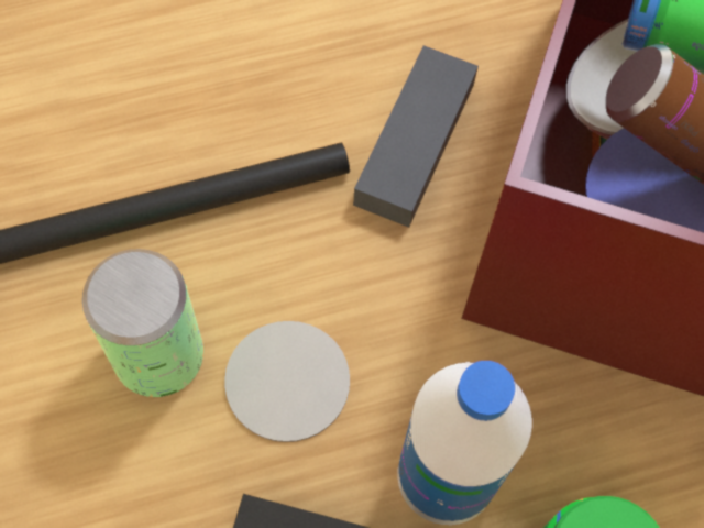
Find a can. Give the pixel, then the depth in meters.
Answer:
(144,321), 0.710 meters

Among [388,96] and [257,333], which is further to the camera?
[388,96]

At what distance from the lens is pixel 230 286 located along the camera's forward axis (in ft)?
2.80

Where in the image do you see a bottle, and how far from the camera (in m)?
[462, 441], 0.634 m

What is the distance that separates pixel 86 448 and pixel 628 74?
0.45 metres

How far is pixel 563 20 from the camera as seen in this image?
2.261 ft

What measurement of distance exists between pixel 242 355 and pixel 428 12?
1.109 ft

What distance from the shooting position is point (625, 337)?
2.555 ft

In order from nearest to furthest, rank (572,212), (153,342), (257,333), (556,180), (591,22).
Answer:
(572,212) < (153,342) < (257,333) < (556,180) < (591,22)

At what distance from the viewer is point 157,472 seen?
2.611 feet

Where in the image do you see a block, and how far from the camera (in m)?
(415,136), 0.873 m

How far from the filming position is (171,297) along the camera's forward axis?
717mm

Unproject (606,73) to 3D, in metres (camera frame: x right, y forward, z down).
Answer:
(0.198, 0.885, -0.149)

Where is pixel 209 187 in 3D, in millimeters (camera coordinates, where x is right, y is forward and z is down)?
(-107, 856, -58)

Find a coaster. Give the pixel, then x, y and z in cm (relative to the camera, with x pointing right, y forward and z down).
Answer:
(287, 382), at (-4.6, 82.0, 8.5)

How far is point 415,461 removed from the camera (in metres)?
0.69

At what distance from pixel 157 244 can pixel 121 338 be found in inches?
6.65

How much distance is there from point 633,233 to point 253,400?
307 mm

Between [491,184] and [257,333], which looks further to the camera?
[491,184]

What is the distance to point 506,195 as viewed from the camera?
656 millimetres

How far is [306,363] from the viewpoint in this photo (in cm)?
82.6
